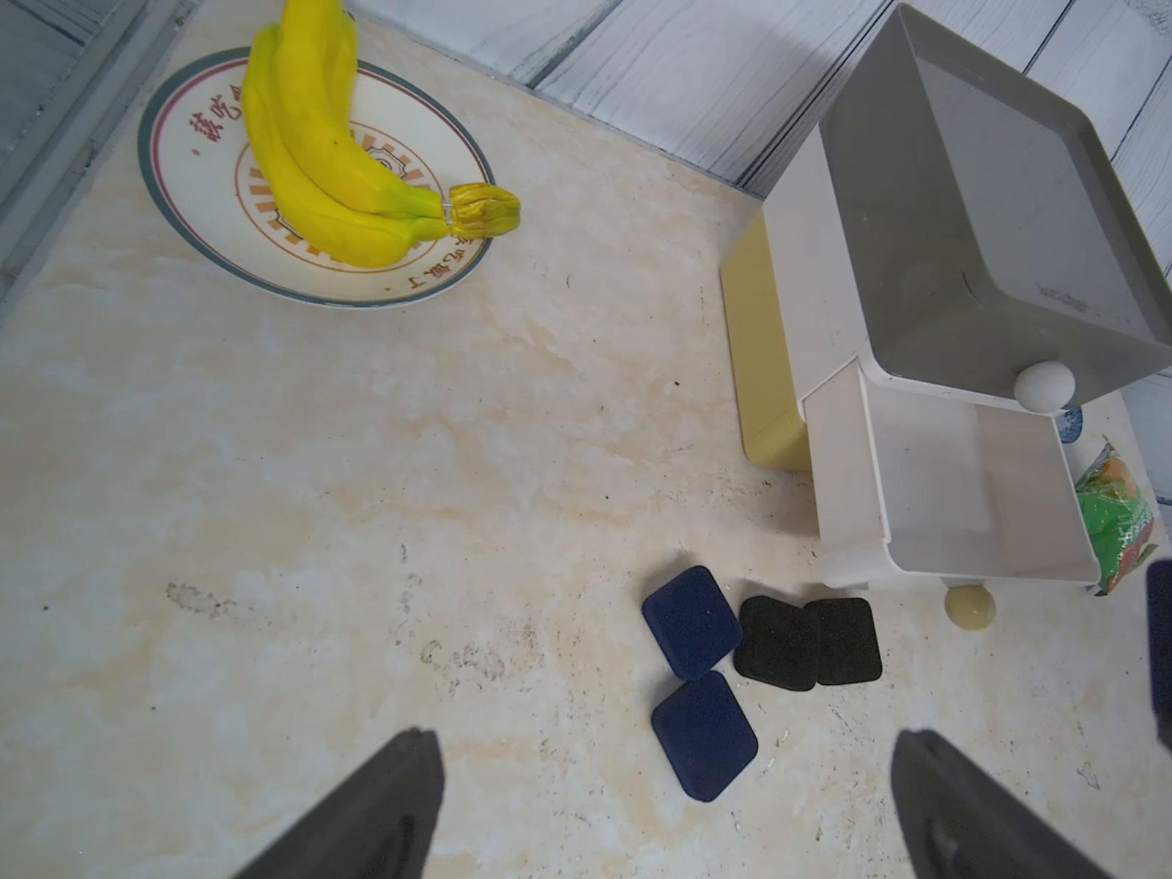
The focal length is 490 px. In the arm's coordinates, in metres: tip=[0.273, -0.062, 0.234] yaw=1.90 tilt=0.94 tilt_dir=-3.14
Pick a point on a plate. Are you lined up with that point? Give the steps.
Plate: pixel (203, 175)
Spot straight below the gripper: (495, 706)
Error right in the picture ~ -0.209 m
Error up in the picture ~ 0.280 m
Picture right, in the arm's axes = (cos(yaw), sin(yaw)) = (cos(1.90), sin(1.90)) = (-0.323, 0.946)
Picture up, in the arm's axes = (-sin(yaw), cos(yaw)) = (-0.946, -0.323)
Move = error right * picture right + error up * picture up = -0.209 * (-0.323, 0.946) + 0.280 * (-0.946, -0.323) = (-0.197, -0.288) m
Target = tip + move = (0.273, -0.062) + (-0.197, -0.288) = (0.076, -0.350) m
Distance to move = sqrt((-0.197)**2 + (-0.288)**2) = 0.349 m
Lined up (within 0.02 m)? 0.349 >= 0.02, so no
